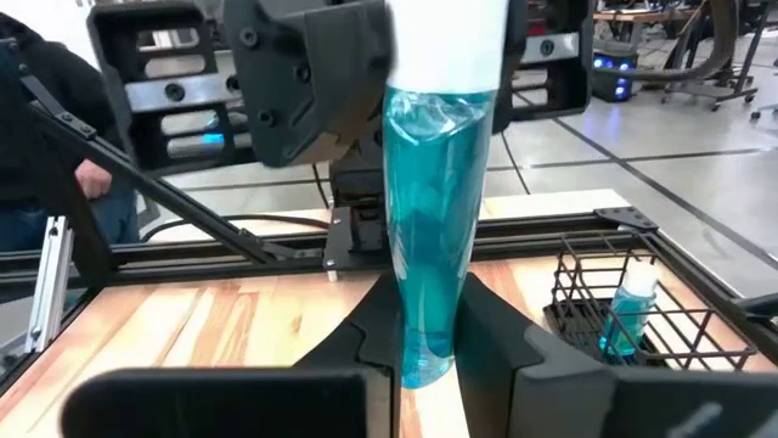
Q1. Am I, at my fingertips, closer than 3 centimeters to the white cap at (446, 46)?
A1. no

